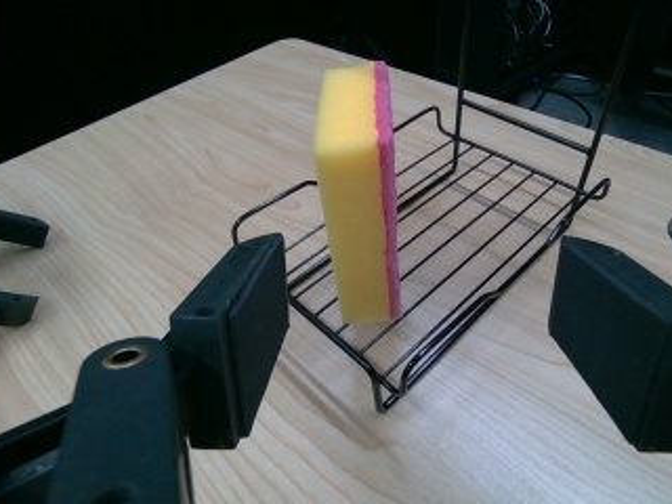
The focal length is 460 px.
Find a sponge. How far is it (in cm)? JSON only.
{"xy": [355, 120], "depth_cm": 17.1}
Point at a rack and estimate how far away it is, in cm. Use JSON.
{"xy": [488, 208], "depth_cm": 34.8}
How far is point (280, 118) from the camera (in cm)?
47.0
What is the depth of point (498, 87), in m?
1.61
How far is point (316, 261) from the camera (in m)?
0.32
